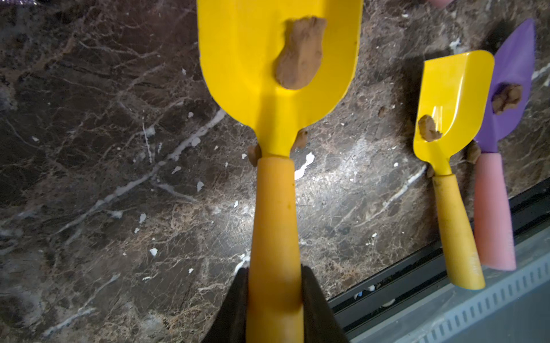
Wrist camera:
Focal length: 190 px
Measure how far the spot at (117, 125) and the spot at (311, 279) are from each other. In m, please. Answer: Somewhere around 0.172 m.
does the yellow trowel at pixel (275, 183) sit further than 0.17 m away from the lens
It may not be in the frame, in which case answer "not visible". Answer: no
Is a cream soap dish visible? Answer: no
